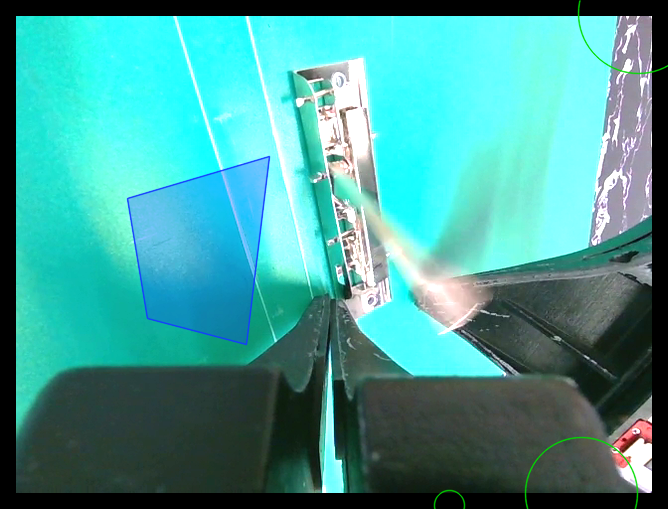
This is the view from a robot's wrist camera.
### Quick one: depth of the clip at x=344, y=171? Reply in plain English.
About 0.133 metres.

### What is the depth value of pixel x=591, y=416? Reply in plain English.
Depth: 0.032 metres.

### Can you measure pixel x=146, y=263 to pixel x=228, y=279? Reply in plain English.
roughly 0.025 metres

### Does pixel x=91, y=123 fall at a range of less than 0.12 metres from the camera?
yep

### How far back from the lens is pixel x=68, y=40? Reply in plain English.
It's 0.085 metres away.

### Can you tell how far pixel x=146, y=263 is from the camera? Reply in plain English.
Approximately 0.107 metres.

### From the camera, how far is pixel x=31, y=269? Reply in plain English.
Depth: 0.092 metres.

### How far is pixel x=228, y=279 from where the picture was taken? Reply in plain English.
0.123 metres or so.

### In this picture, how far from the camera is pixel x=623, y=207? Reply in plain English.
Roughly 0.317 metres from the viewpoint.

